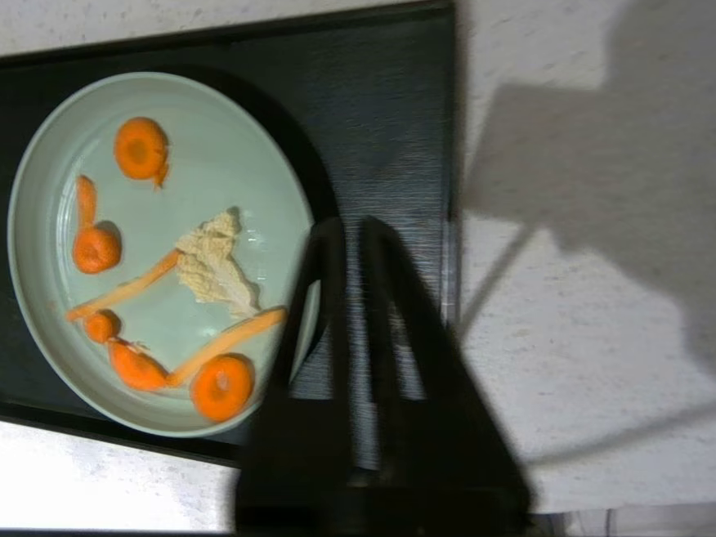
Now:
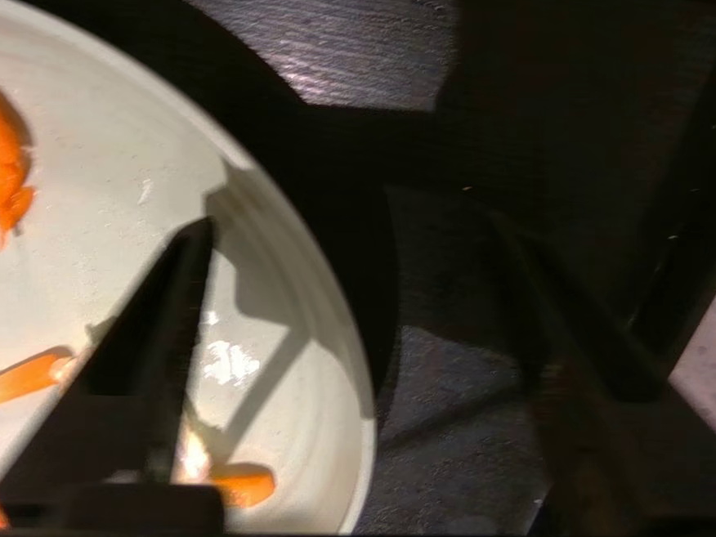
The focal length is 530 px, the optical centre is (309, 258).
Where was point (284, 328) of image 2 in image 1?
[283, 212]
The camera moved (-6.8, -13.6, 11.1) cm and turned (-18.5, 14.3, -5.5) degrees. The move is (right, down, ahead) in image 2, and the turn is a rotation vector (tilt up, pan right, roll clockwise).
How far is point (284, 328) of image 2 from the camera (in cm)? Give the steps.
Same point in image 1: (283, 212)
Lens distortion: small
Corrected for the turn = (283, 212) rotated by (18.5, -14.3, 5.5) degrees = (151, 11)
Disparity in y = 11 - 328 = -317 px
Pixels from centre = 11 - 258 = -247 px
Depth = (focal length * move down - pixels from centre * move ahead) / disparity = (530 * (-13.6) - (-247) * 11.1) / (-317) = (-7208 - (-2741.7)) / (-317) = -4466.3 / (-317) = 14.1 cm
